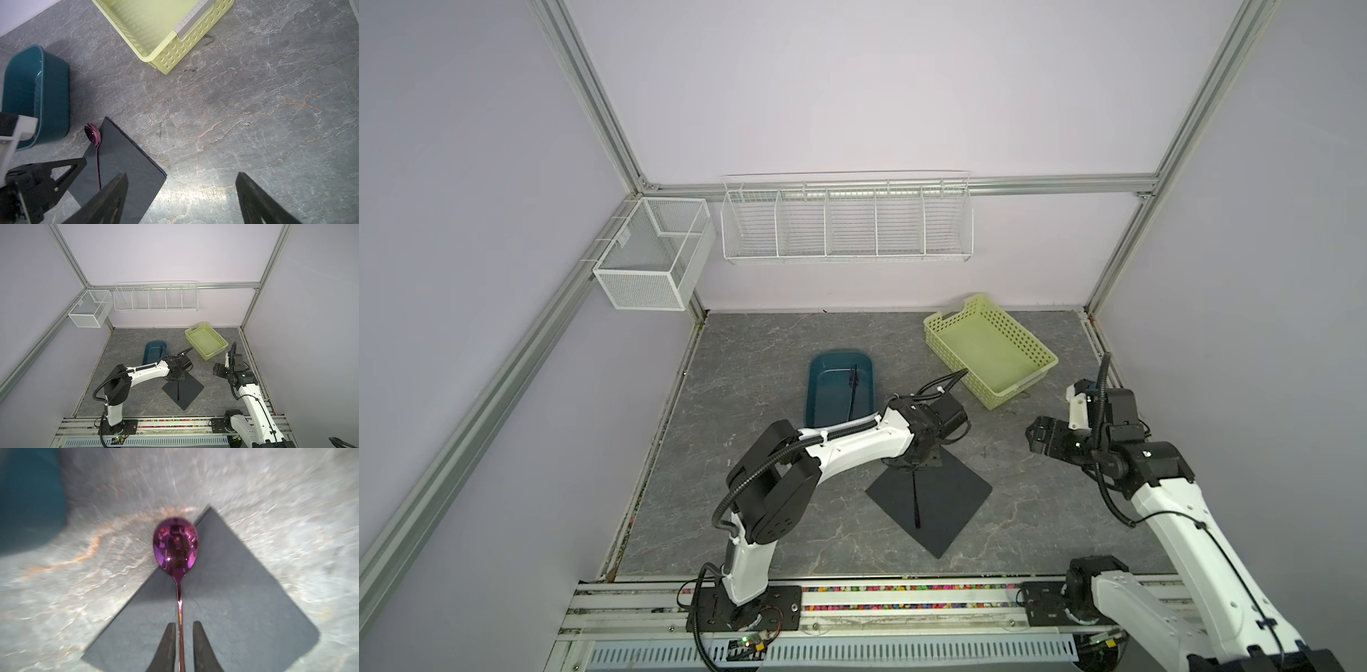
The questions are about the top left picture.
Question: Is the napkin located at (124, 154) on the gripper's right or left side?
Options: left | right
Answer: left

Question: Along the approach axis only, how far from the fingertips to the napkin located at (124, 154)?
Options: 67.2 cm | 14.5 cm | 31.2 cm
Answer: 14.5 cm

